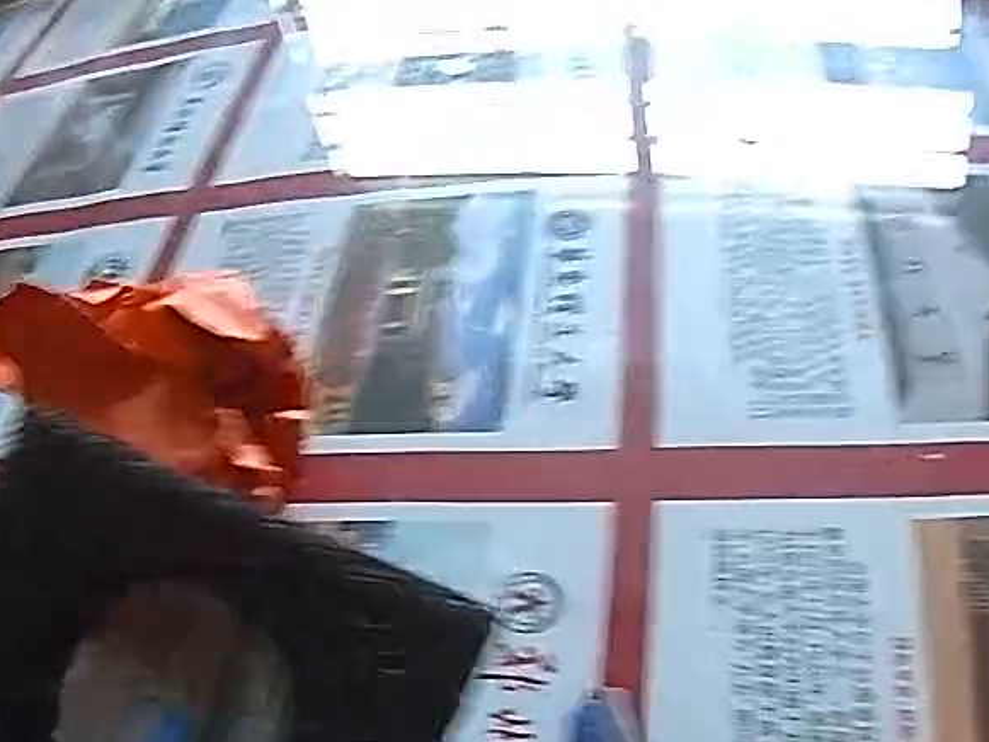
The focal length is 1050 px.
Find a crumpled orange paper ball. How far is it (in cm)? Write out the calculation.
Pixel: (176, 358)
Edges: (7, 290), (310, 417)
Span in the image = √((310 - 7)² + (417 - 290)²) = 329 px
Actual span ≈ 5.2 cm
Depth = focal length × actual span / span in the image = 1050 × 5.2 / 329 = 16.6 cm
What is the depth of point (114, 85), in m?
0.297
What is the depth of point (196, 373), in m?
0.156
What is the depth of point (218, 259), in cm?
22.4
